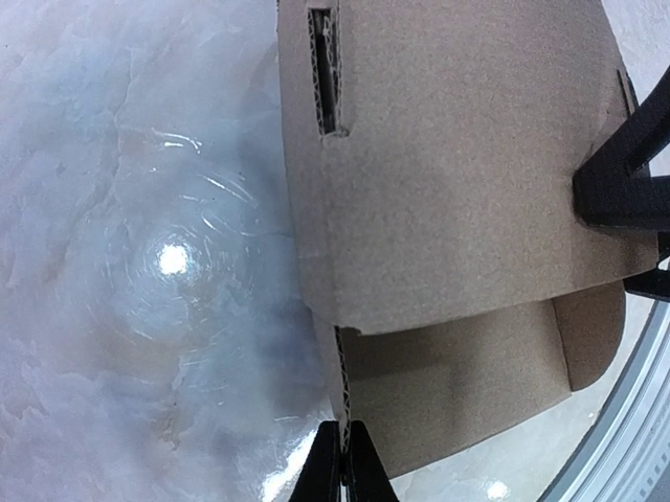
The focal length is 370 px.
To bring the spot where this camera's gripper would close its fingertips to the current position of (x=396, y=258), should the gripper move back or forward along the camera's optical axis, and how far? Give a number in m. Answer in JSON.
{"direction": "back", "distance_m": 0.027}

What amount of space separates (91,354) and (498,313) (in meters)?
0.153

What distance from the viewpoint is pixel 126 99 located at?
115 mm

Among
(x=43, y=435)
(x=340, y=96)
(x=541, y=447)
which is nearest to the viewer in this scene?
(x=340, y=96)

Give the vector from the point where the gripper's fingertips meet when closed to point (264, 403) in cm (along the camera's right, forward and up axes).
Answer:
(-2.7, 3.0, -0.4)

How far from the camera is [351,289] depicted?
6.5 centimetres

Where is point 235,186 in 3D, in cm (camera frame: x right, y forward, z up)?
(-3.5, 12.4, 2.3)

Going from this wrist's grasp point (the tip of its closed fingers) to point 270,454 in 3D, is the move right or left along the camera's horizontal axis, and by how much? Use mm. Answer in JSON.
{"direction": "left", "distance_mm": 26}

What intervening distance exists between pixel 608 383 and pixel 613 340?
8.0 cm

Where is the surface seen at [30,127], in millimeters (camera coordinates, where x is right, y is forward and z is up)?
(-122, 106, 50)

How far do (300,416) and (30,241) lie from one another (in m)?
0.123

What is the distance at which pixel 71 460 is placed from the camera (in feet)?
0.351

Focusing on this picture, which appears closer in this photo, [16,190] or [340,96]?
[340,96]

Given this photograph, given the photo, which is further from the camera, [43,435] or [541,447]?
[541,447]

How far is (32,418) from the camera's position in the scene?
0.342 ft

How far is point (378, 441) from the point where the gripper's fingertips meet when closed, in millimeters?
24

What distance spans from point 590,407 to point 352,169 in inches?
7.69

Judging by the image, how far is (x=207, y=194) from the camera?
0.400 ft

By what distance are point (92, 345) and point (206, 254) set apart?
56 millimetres

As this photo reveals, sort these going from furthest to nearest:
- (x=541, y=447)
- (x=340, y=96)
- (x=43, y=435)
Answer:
(x=541, y=447) → (x=43, y=435) → (x=340, y=96)

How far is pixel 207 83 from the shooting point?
0.400 ft

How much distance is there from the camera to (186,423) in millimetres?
119

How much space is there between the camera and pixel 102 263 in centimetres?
11.4

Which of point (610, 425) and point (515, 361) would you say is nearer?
point (515, 361)

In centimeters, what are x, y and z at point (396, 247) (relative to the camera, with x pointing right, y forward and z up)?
(1.1, 6.7, 0.1)

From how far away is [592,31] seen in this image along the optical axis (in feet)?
0.285
